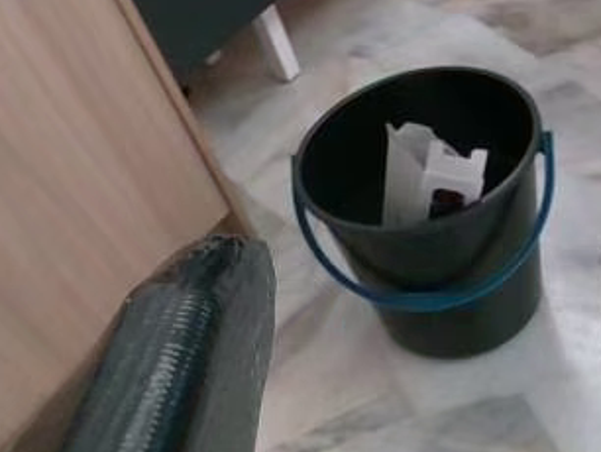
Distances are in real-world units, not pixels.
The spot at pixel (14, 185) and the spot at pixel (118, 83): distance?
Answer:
179 millimetres
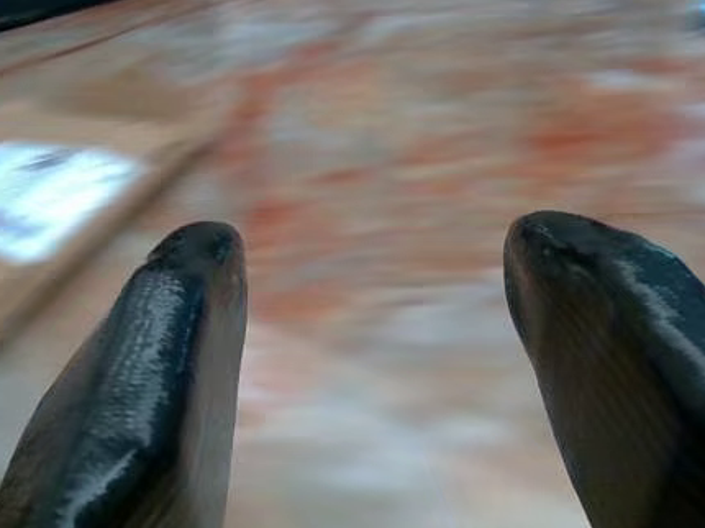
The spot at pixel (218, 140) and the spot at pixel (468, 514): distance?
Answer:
294 millimetres
